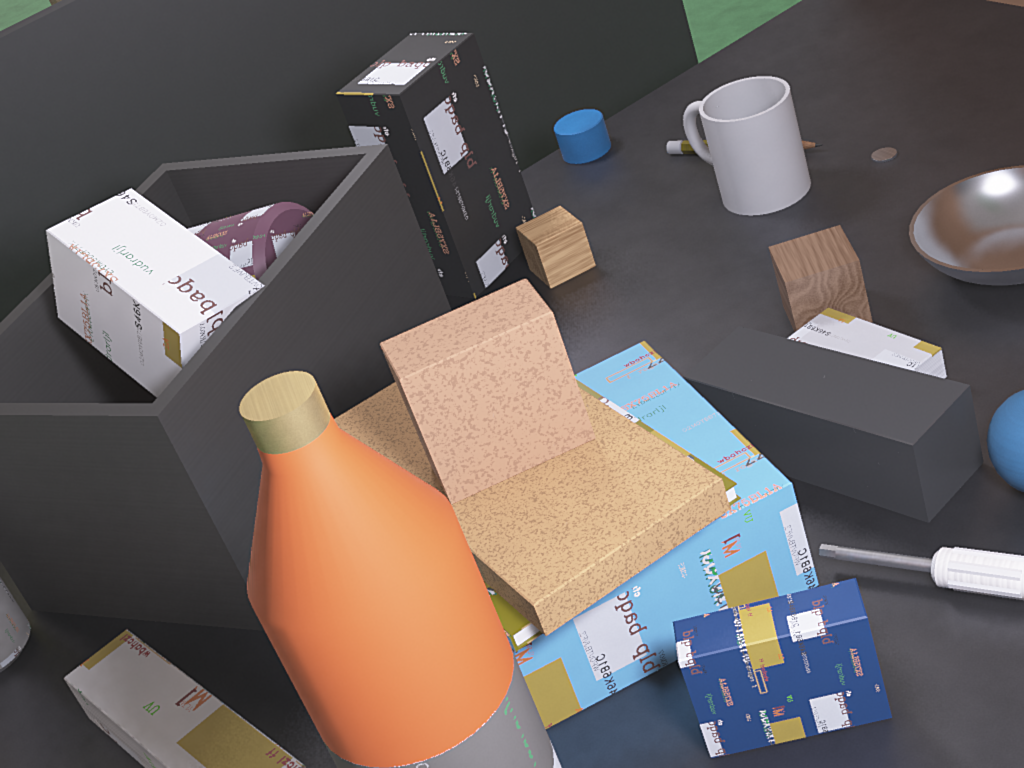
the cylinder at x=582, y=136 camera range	1.36 m
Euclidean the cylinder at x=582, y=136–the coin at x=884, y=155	0.26 m
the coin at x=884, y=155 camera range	1.23 m
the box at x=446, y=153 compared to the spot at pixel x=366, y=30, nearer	the box at x=446, y=153
